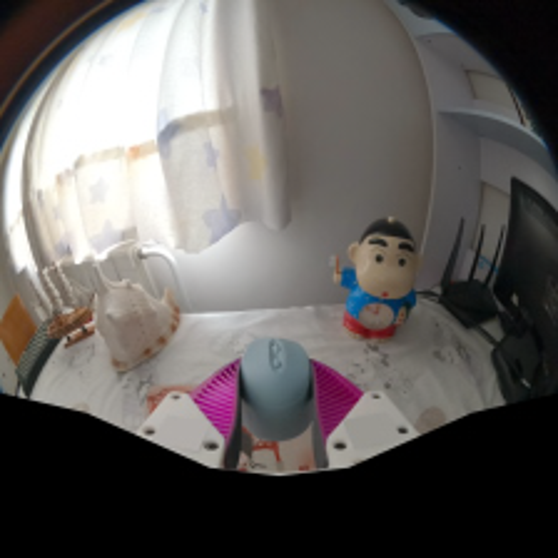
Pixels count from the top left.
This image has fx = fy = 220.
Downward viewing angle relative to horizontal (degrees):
34
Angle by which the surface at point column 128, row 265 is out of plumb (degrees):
2
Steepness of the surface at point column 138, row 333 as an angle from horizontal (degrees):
89
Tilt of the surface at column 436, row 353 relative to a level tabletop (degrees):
0
